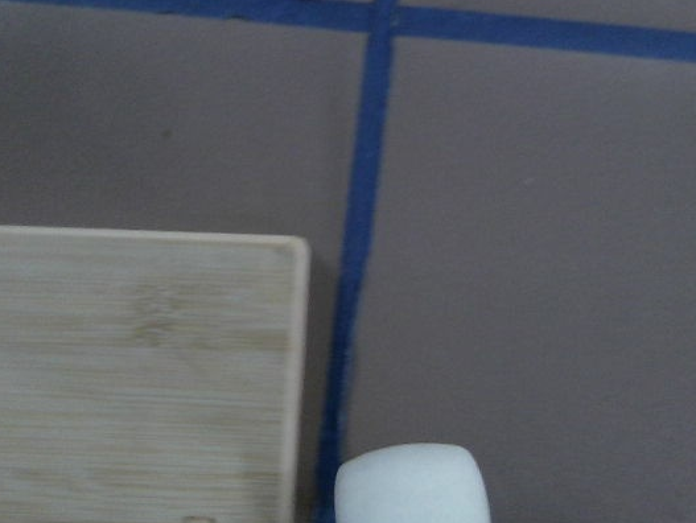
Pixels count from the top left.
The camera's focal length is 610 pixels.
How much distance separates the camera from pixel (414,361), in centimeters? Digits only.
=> 20.5
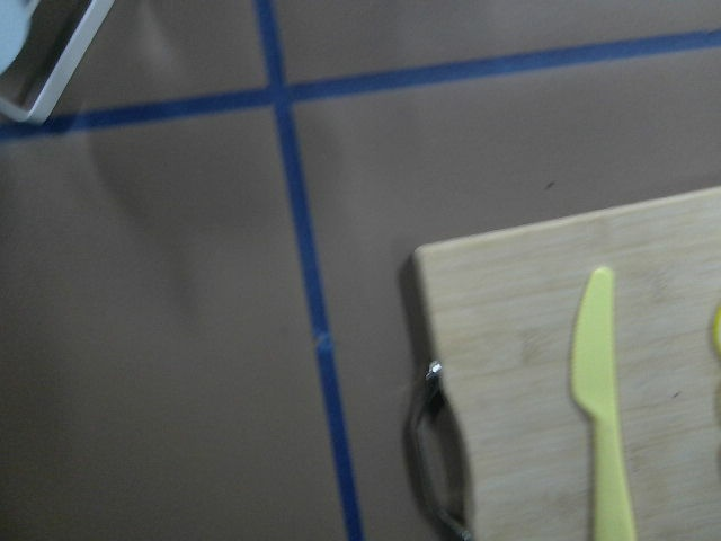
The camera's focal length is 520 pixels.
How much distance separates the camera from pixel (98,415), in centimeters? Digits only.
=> 27.5
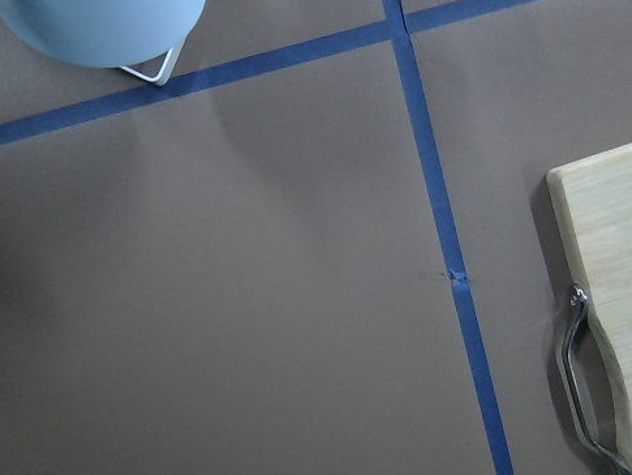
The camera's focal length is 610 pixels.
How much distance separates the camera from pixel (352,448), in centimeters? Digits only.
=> 31.7
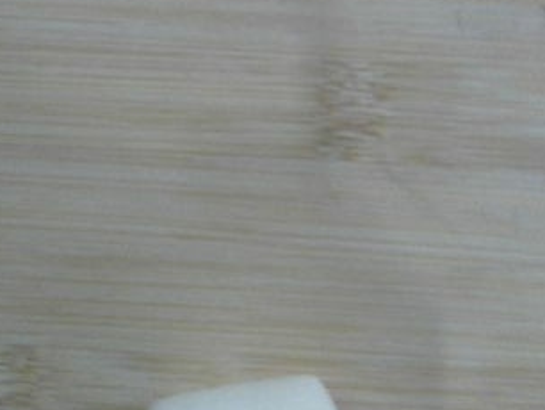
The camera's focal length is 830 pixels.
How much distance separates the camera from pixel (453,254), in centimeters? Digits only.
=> 16.3
